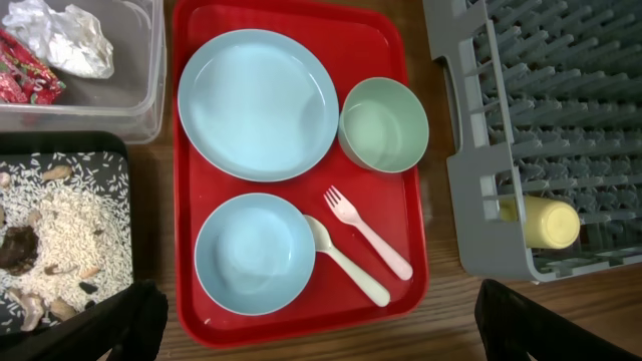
will need to grip the pale blue plate at (259, 104), how wide is it
[A] 18.4 cm [B] 33.8 cm
[A]
Distance of the pale blue plate at (259, 104) from the lens?
[A] 39.3 cm [B] 9.5 cm [C] 19.3 cm [D] 4.7 cm
[A]
Depth estimate for the pale blue bowl at (255, 241), please.
[A] 36.7 cm [B] 70.1 cm
[A]
Measured side to side, is the pale blue bowl at (255, 241) larger than 30 cm?
[A] No [B] Yes
[A]
